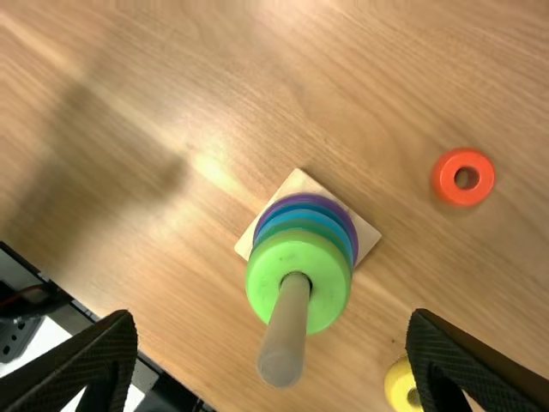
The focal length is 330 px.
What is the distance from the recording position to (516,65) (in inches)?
9.51

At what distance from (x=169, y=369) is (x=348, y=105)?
285 millimetres

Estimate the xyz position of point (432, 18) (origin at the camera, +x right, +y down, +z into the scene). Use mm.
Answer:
(122, -141, 246)

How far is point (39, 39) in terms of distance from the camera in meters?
0.29

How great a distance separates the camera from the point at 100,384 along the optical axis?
82 millimetres

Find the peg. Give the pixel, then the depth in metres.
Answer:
[295, 322], 0.120 metres

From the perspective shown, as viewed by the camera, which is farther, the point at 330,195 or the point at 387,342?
the point at 387,342

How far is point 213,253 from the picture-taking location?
0.29 metres

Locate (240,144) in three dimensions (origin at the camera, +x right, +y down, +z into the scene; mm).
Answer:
(-24, -52, 278)

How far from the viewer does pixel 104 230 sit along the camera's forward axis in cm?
30.4

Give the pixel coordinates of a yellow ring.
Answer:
(400, 384)

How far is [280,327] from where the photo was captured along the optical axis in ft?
0.38

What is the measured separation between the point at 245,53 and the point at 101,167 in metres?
0.16

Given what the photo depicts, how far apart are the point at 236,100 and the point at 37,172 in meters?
0.20

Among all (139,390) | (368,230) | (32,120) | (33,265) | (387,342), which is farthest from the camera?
(33,265)

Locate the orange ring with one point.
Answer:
(464, 177)

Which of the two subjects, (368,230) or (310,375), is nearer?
(368,230)

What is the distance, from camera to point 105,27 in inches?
11.08

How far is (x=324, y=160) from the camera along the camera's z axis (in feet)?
0.89

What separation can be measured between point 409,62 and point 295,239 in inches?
7.11
